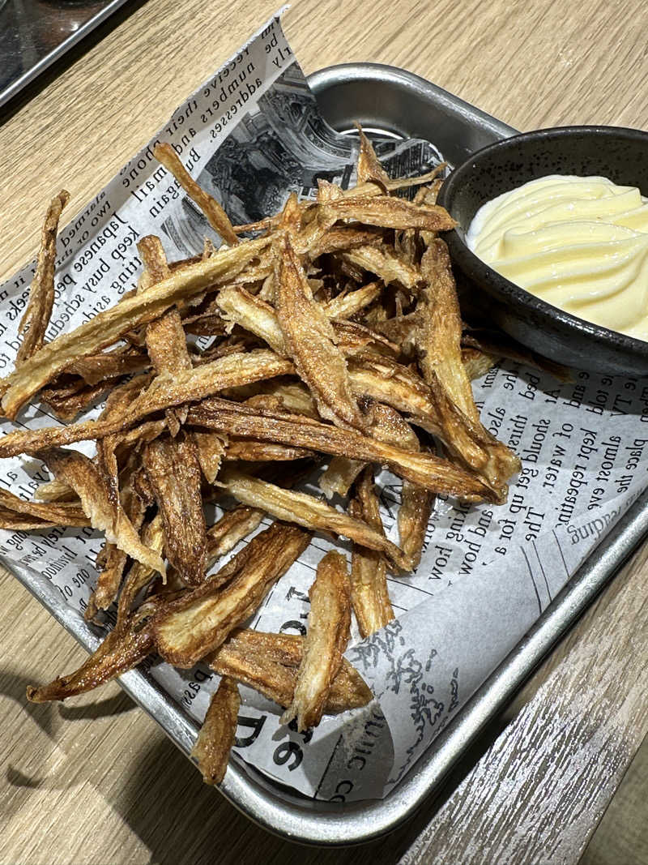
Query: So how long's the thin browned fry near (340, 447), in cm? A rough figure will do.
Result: 8 cm
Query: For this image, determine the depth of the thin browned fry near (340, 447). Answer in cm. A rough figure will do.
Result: 29 cm
